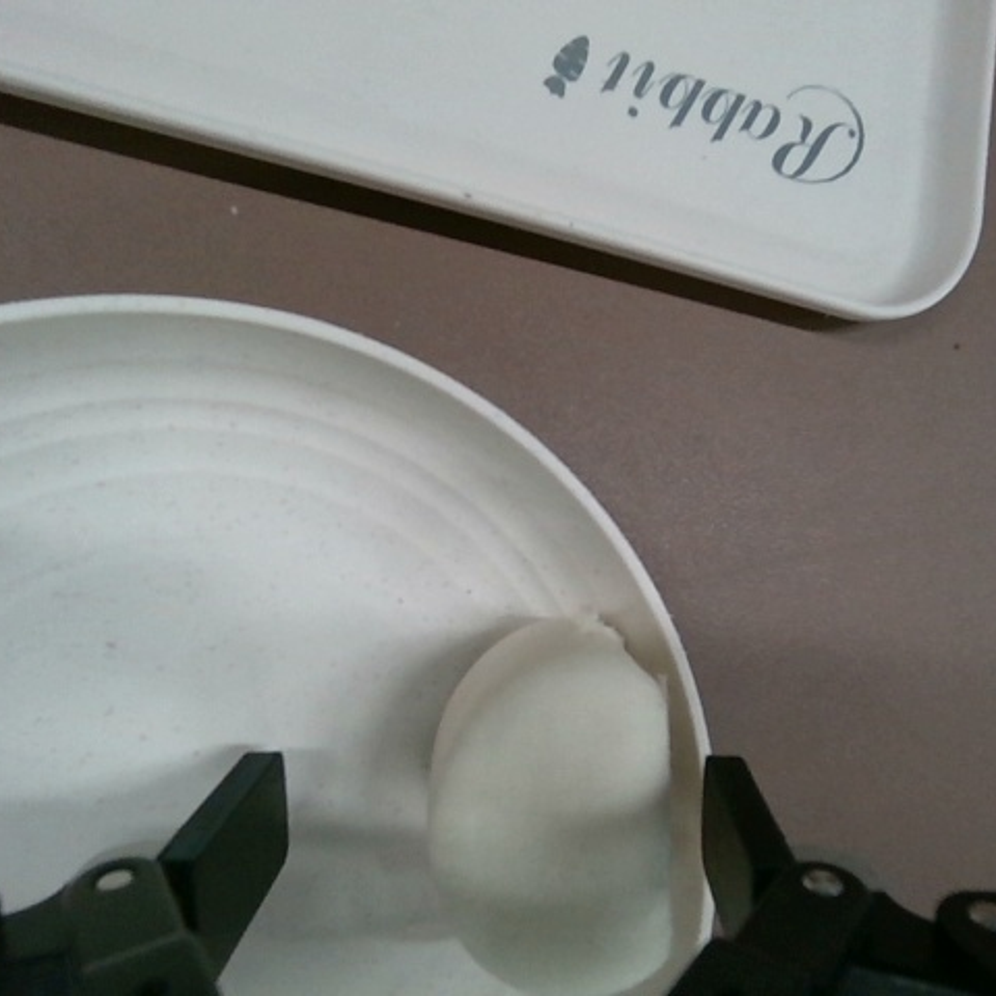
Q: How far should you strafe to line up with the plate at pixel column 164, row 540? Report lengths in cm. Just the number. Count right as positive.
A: -6
